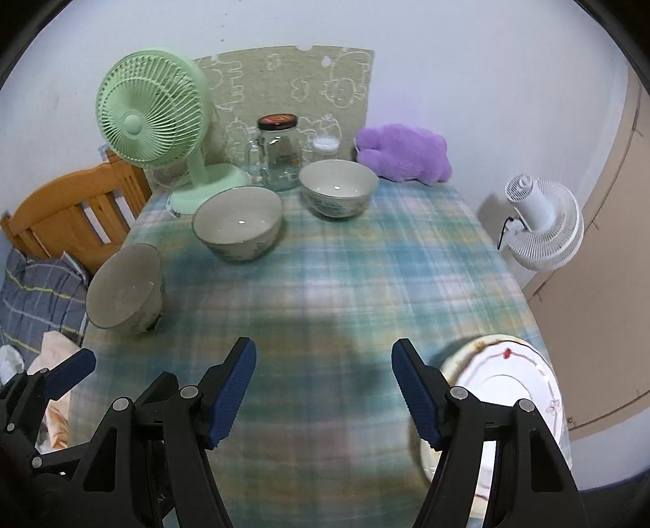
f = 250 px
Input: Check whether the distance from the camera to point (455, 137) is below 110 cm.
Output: Yes
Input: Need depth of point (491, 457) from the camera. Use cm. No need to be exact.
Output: 16
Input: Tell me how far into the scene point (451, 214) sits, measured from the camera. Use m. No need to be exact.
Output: 0.43
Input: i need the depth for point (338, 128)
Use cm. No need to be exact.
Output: 48
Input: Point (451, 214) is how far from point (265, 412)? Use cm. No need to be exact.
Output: 46
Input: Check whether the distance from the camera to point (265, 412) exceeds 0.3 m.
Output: No
